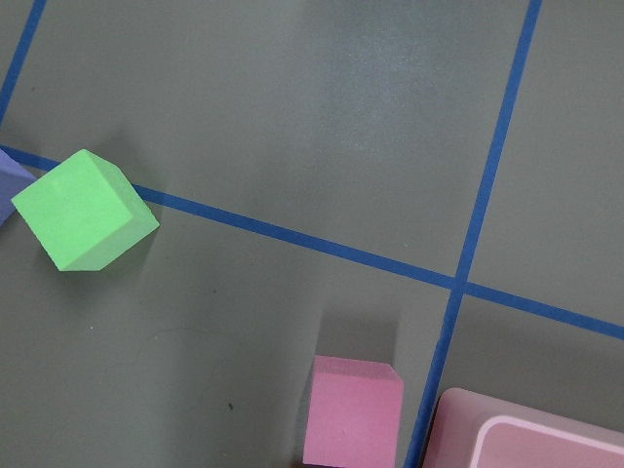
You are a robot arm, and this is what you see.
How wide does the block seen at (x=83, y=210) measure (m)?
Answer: My estimate is 0.075 m.
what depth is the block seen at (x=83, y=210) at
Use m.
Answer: Depth: 0.304 m.
